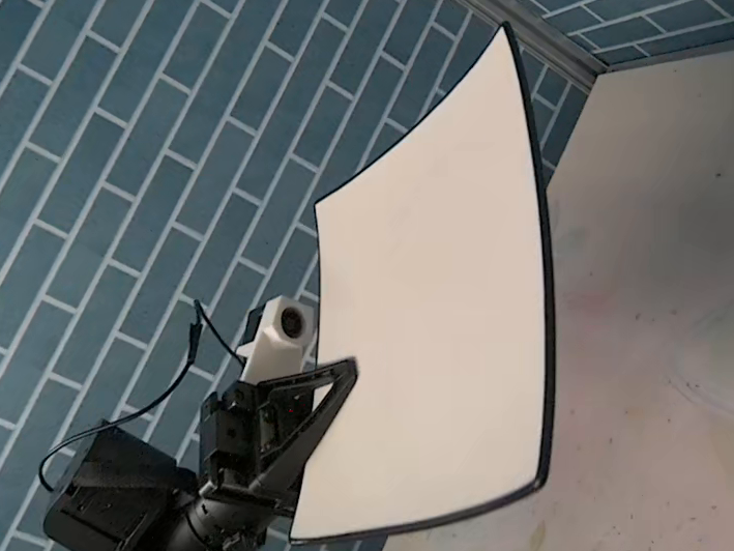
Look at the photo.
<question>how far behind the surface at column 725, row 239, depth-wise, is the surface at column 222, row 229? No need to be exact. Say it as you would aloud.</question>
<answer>Twenty-four centimetres</answer>
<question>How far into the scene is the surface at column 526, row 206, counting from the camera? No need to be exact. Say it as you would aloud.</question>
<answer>Thirty-two centimetres</answer>
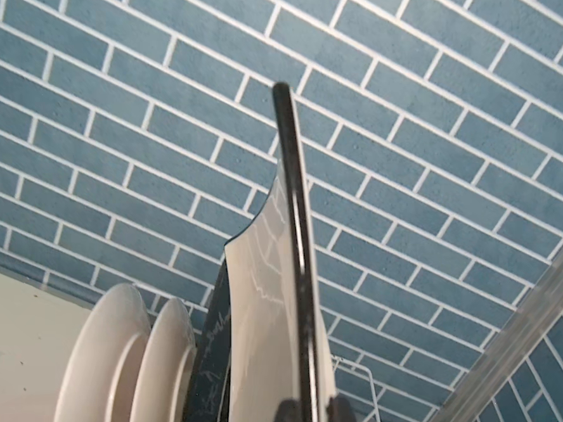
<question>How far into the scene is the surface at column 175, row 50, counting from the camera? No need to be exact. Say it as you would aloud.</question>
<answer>Fifty centimetres</answer>
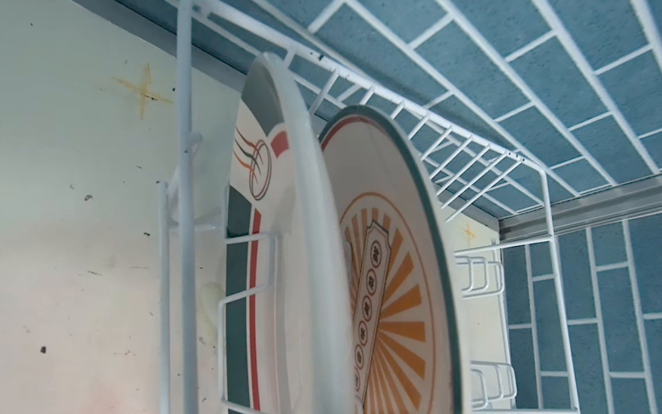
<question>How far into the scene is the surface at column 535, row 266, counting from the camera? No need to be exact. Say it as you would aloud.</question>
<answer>Fifty-seven centimetres</answer>
